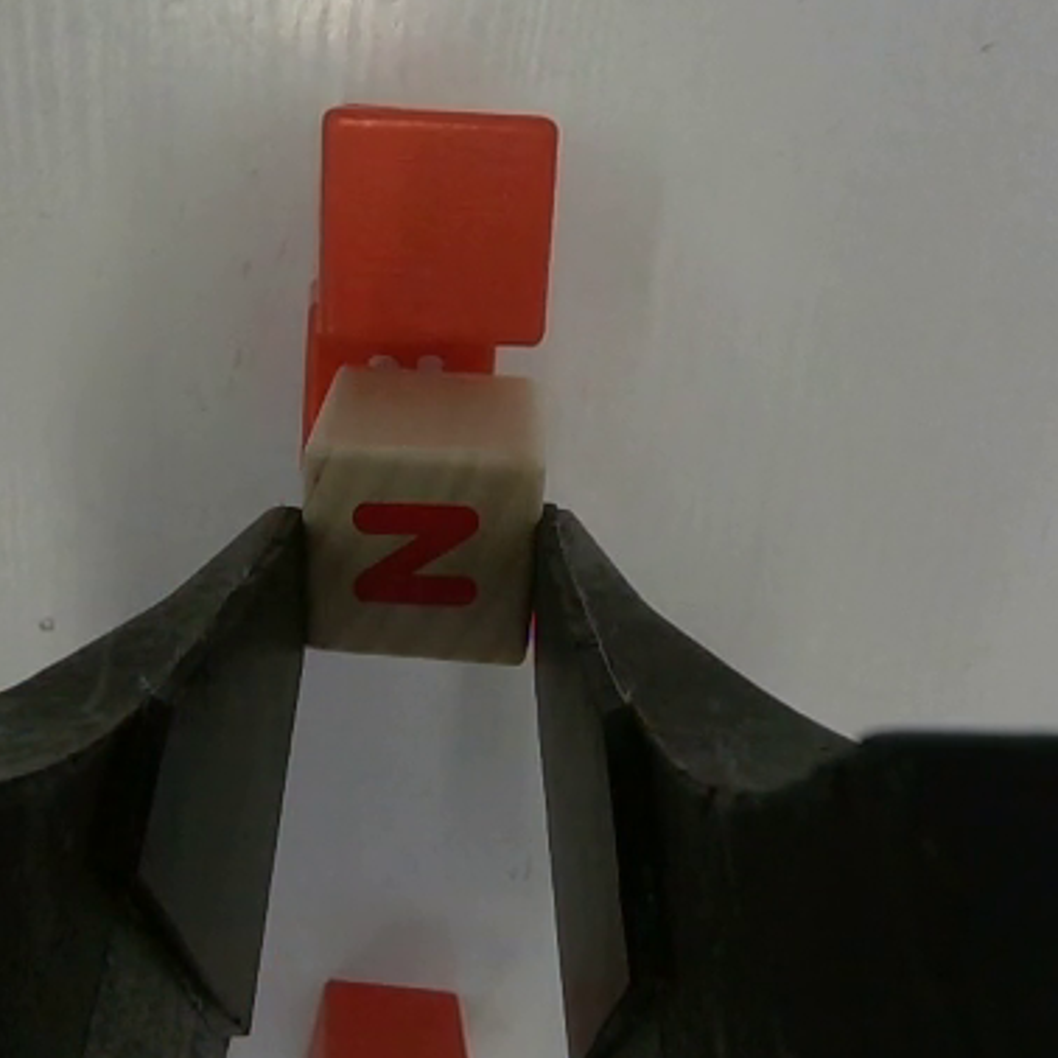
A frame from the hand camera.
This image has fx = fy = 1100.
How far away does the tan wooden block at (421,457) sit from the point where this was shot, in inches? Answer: The depth is 5.2in.
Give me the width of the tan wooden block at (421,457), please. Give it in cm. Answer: Something like 2.8cm.
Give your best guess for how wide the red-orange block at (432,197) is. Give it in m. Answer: Probably around 0.029m.
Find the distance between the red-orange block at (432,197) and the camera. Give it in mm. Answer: 138mm from the camera.
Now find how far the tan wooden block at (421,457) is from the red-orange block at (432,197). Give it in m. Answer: Around 0.033m, point to point.
